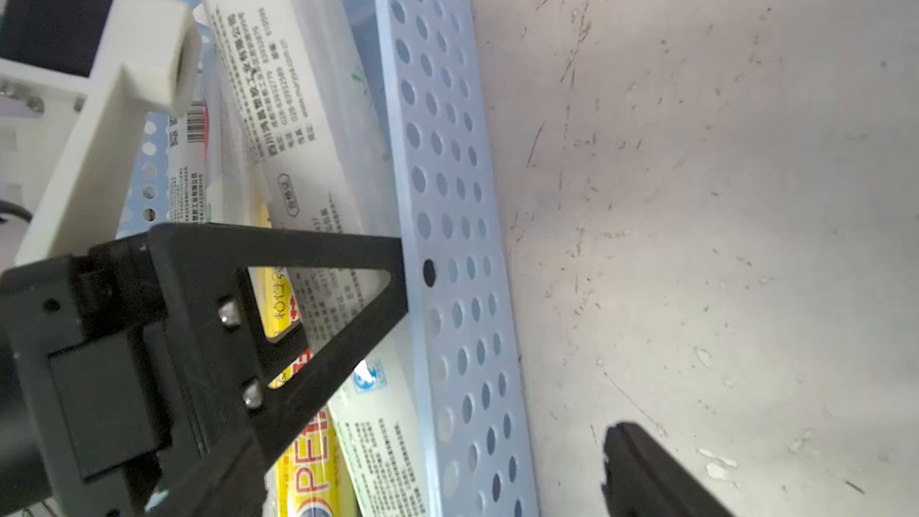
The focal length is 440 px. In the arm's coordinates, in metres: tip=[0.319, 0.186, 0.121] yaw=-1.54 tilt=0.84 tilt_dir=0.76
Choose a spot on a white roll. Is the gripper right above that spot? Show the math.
White roll: at (285, 87)
Going straight down, the gripper lands at: (587, 362)
Offset right in the picture ≈ -0.064 m
Offset up in the picture ≈ 0.091 m
Picture right, in the arm's axes = (cos(yaw), sin(yaw)) = (cos(-1.54), sin(-1.54)) = (0.031, -1.000)
Picture up, in the arm's axes = (-sin(yaw), cos(yaw)) = (1.000, 0.031)
Move = offset right * picture right + offset up * picture up = -0.064 * (0.031, -1.000) + 0.091 * (1.000, 0.031) = (0.089, 0.067) m
New position = tip + move = (0.319, 0.186) + (0.089, 0.067) = (0.408, 0.253) m
Length of the move = sqrt(0.089^2 + 0.067^2) = 0.111 m
Lined up (within 0.02 m)? 0.111 >= 0.02, so no
